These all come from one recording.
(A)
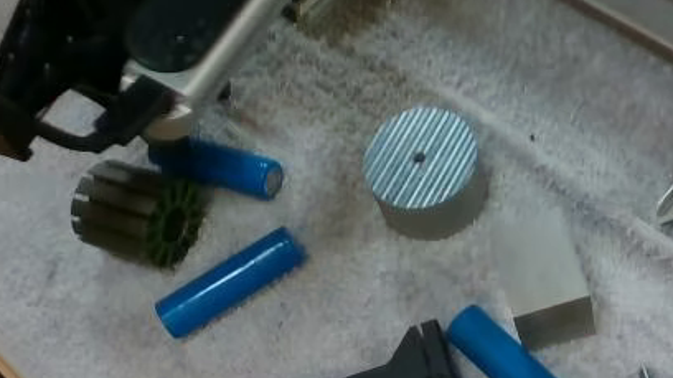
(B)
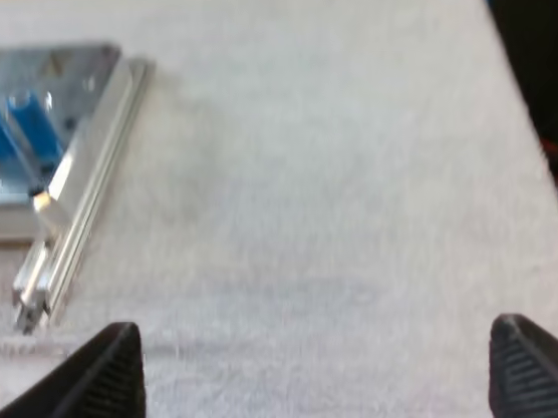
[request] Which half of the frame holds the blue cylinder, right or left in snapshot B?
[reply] Left
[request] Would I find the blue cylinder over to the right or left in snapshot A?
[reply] Right
